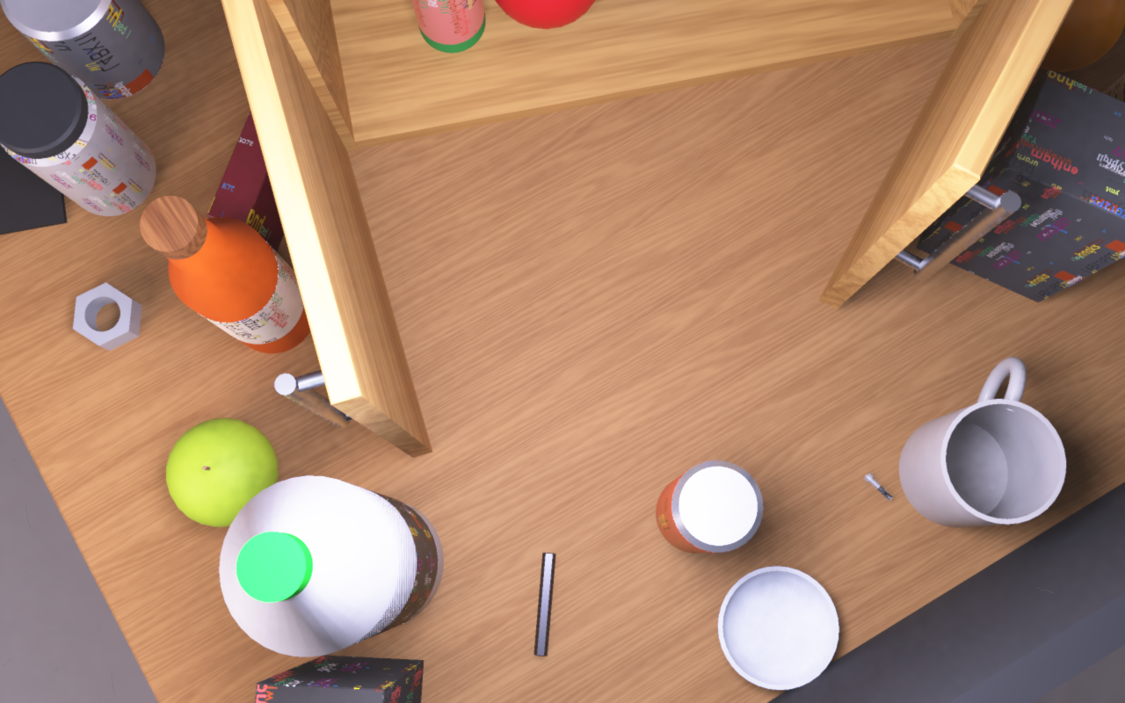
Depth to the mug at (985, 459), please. 83.9 cm
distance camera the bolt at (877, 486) 83.5 cm
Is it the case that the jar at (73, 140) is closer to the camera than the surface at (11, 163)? yes
